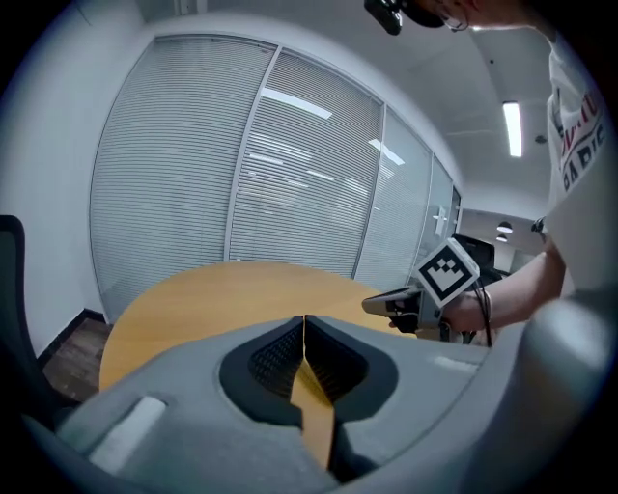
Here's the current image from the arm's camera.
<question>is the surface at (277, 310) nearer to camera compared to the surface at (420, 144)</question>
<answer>yes</answer>
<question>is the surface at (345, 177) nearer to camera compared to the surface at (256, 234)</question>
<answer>no</answer>
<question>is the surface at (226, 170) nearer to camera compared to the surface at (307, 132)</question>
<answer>yes</answer>
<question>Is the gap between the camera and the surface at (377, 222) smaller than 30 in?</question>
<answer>no</answer>
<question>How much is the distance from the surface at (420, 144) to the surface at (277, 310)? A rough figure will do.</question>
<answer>93 in</answer>
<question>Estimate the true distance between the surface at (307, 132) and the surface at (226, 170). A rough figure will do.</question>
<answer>24 in</answer>
